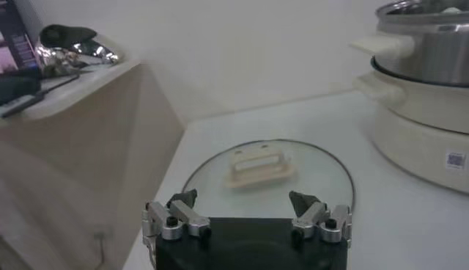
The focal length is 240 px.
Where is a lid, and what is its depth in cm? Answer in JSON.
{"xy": [245, 180], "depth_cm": 37.3}
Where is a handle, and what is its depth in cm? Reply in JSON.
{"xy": [386, 93], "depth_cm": 31.5}
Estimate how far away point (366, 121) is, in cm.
49.7
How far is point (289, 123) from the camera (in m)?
0.557
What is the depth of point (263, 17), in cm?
56.1
